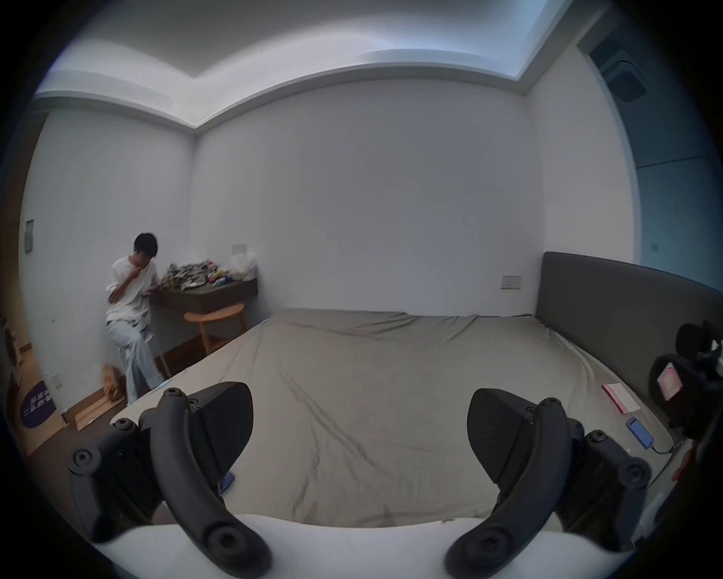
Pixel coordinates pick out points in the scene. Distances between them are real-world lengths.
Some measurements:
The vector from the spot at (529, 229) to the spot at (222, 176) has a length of 2.6 meters.
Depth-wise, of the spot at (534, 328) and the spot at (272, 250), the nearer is the spot at (534, 328).
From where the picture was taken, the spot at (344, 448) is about 0.5 meters away.
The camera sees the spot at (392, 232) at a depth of 1.4 meters.
